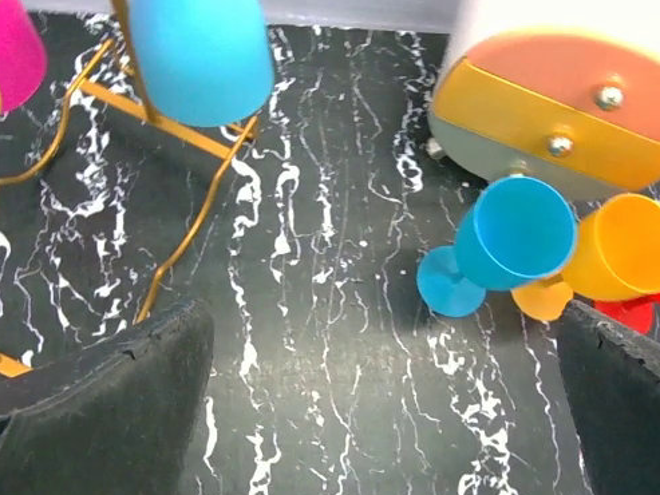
- distance camera to the point at (342, 27): 26 in.
- the point at (595, 282) distance from lens: 18 in.
- viewer distance to the point at (122, 388): 4 in.
- depth at the point at (4, 220): 21 in.
- depth of the point at (414, 47): 26 in.
